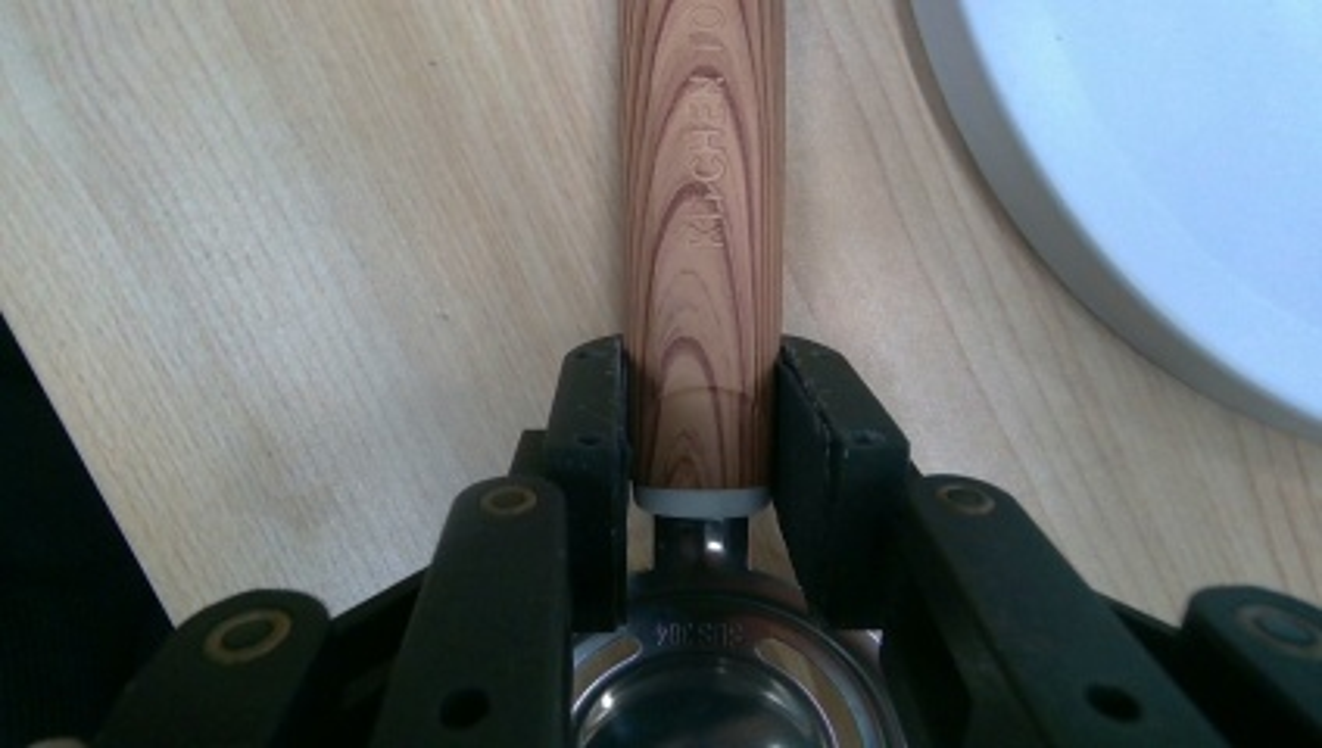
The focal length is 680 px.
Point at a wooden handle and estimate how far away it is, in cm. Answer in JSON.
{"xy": [703, 45], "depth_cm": 7.9}
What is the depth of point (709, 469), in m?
0.085
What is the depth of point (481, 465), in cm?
11.0
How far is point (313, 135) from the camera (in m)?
0.105
